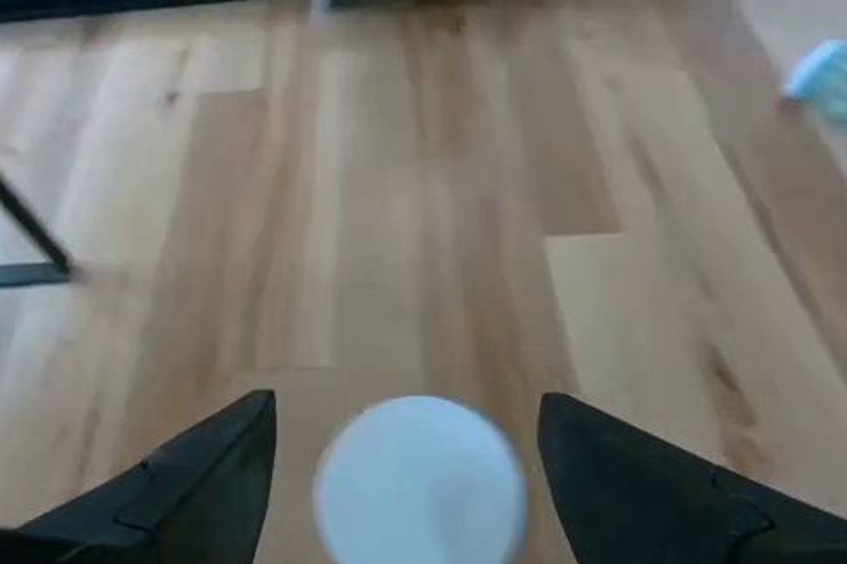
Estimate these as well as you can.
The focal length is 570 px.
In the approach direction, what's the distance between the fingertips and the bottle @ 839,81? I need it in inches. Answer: Approximately 6.8 in.
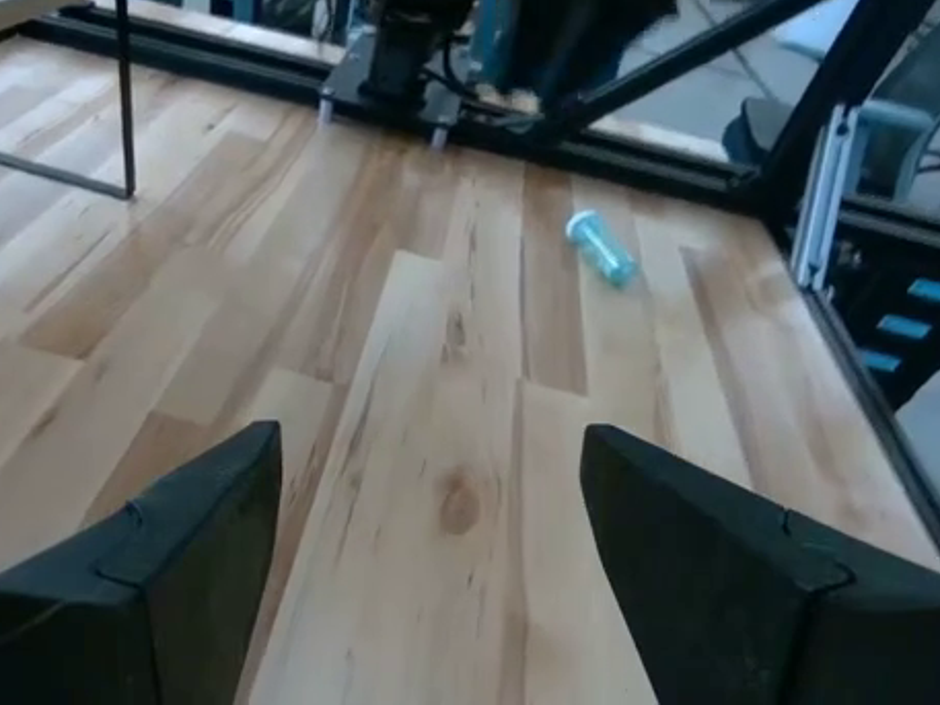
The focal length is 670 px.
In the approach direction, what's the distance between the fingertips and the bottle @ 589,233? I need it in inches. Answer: Approximately 15.9 in.
